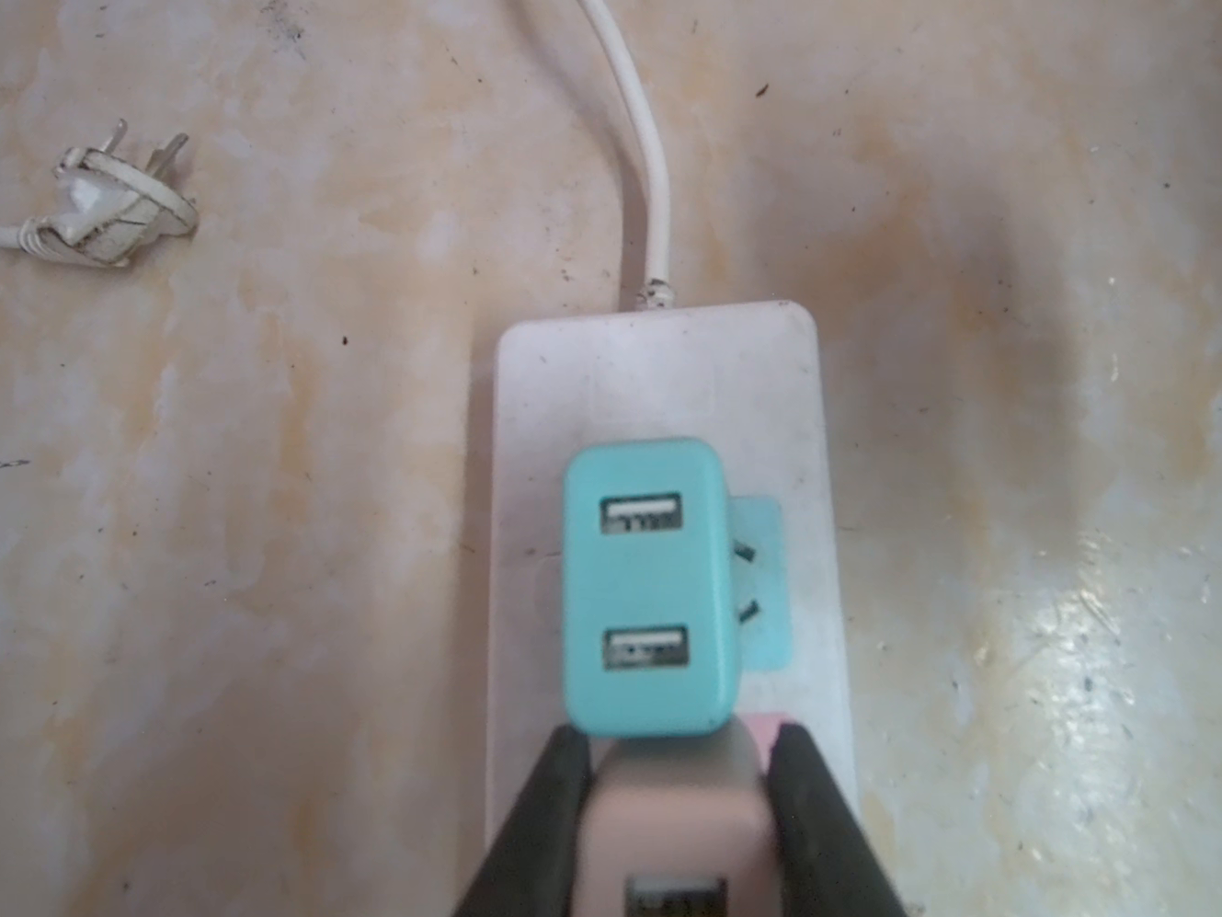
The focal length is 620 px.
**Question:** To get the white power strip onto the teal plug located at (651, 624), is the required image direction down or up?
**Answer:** down

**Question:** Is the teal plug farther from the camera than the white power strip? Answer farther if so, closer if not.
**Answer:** closer

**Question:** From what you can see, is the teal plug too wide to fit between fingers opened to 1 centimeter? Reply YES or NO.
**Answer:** YES

